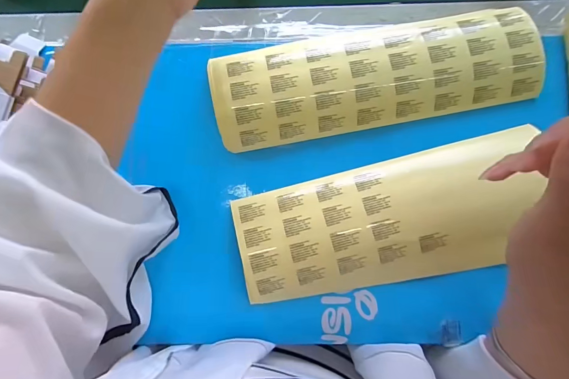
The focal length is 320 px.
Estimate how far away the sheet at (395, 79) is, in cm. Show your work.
Edge pixels: (213, 109), (544, 47)
Physical size ≈ 32.3 cm
Size in pixels = sqrt((544 - 213)^2 + (109 - 47)^2) = 337 px
Depth = focal length * physical size / size in pixels = 320 * 32.3 / 337 = 30.7 cm
